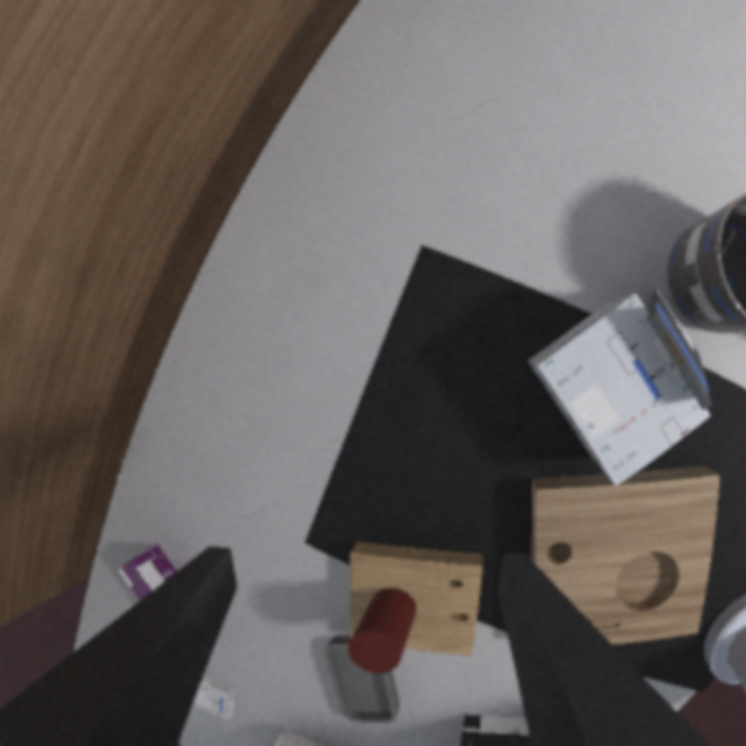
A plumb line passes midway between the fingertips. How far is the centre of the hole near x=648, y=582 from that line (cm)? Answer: 19
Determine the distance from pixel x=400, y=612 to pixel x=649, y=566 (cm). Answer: 19
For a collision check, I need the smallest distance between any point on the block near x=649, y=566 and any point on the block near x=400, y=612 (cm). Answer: 4
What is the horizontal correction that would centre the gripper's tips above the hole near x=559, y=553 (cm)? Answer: 12
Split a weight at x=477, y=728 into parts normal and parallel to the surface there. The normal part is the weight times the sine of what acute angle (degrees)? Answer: 0
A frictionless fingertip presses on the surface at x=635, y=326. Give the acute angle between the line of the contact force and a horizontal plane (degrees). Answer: 90
